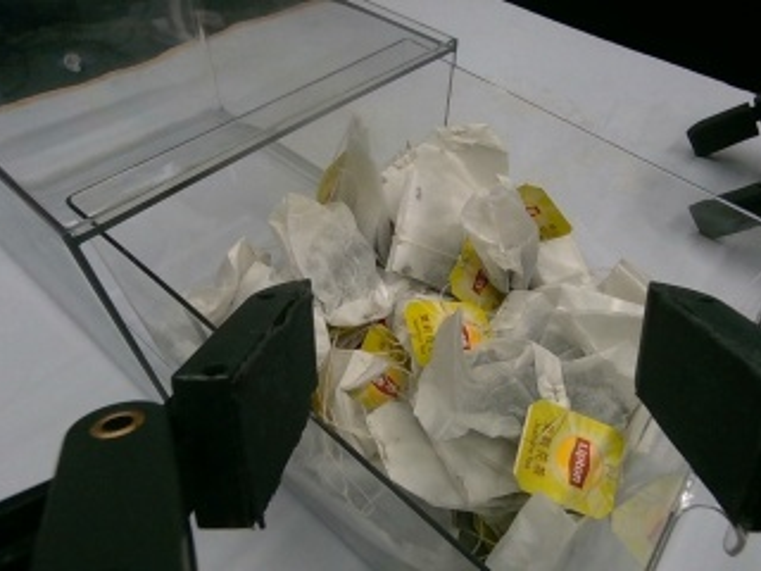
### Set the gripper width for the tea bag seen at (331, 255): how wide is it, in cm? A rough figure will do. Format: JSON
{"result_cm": 3}

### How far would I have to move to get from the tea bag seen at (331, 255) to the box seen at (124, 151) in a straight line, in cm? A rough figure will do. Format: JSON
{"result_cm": 21}

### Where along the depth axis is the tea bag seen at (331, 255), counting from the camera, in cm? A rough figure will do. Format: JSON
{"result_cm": 19}

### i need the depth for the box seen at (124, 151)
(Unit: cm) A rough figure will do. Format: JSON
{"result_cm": 32}

